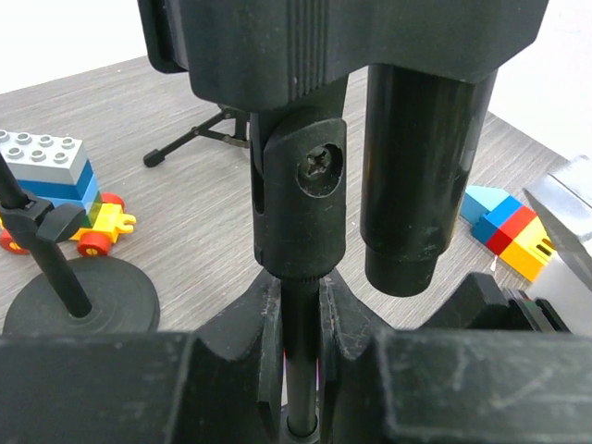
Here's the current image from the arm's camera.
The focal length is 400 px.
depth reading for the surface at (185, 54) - 6.4 centimeters
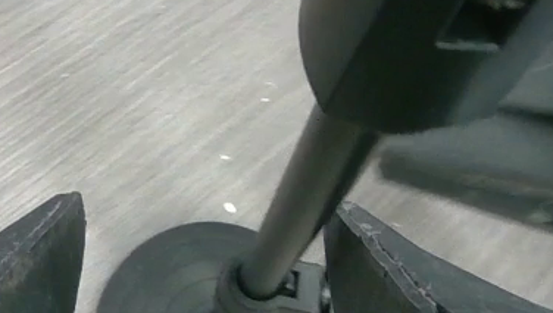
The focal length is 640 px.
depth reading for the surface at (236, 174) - 35.0 centimeters
